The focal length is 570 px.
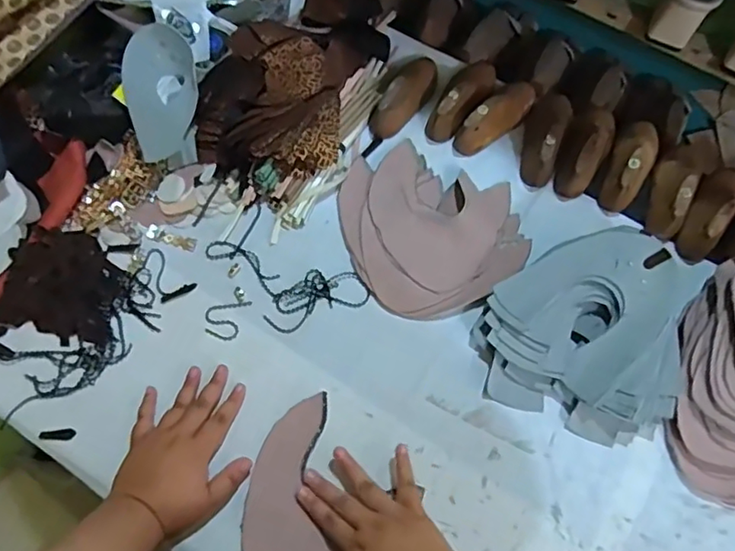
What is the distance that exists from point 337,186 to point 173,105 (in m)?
0.224

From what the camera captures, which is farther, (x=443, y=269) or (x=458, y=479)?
(x=443, y=269)

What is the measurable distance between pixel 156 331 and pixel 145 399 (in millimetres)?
78

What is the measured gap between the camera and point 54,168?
2.266ft

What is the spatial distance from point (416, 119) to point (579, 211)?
23.8 centimetres

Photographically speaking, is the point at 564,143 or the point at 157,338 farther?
the point at 564,143

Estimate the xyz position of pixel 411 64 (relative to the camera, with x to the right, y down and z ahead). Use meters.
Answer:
(0.059, -0.282, 0.764)

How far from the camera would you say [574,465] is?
0.599m

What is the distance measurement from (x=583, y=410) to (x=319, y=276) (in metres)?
0.321

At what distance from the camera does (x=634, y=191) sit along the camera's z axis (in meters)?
0.702

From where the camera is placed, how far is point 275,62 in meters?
0.694

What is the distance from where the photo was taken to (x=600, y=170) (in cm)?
72.6

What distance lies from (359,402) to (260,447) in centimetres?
11.3

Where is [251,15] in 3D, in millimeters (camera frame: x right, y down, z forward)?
(-148, -331, 723)

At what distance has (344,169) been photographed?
2.347 ft

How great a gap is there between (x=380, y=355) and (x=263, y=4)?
47.0 cm

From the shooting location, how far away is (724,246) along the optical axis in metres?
0.688

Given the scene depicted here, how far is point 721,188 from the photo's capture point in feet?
2.292

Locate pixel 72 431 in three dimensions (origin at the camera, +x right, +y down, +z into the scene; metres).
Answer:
(-0.308, 0.163, 0.587)

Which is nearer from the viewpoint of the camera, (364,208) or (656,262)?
(656,262)

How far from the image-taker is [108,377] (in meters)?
0.610
